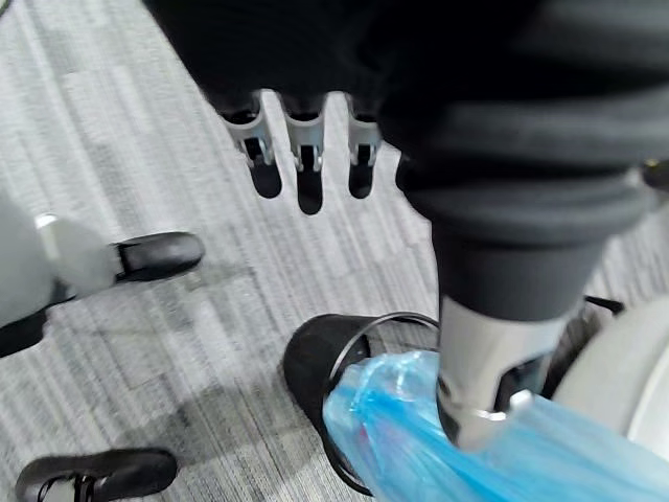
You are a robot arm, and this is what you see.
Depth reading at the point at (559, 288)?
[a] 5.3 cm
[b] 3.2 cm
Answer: [a] 5.3 cm
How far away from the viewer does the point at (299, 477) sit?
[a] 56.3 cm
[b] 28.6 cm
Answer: [a] 56.3 cm
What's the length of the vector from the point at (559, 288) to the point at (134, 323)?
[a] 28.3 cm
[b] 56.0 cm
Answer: [b] 56.0 cm
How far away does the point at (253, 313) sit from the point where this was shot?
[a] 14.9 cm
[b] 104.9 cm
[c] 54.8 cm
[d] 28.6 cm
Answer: [c] 54.8 cm
